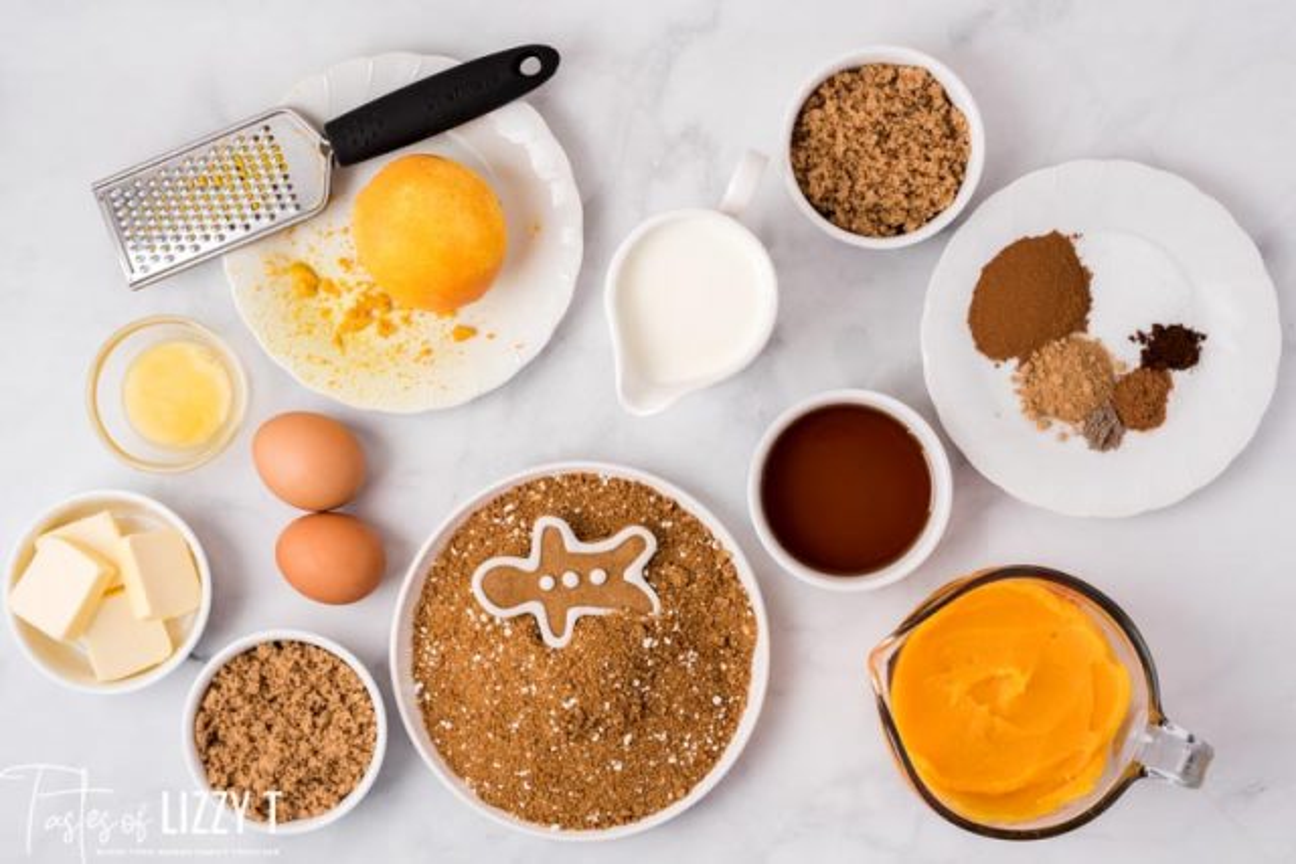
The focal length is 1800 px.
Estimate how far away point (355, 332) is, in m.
0.93
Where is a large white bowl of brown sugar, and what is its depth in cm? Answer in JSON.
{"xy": [582, 650], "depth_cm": 90.6}
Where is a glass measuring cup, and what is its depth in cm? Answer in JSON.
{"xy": [1128, 745], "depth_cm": 84.4}
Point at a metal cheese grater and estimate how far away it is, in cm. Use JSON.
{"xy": [288, 166], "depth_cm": 91.6}
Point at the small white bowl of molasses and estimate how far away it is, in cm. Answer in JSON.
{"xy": [849, 490], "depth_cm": 89.1}
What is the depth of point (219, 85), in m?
0.95
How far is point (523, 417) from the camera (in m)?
0.94
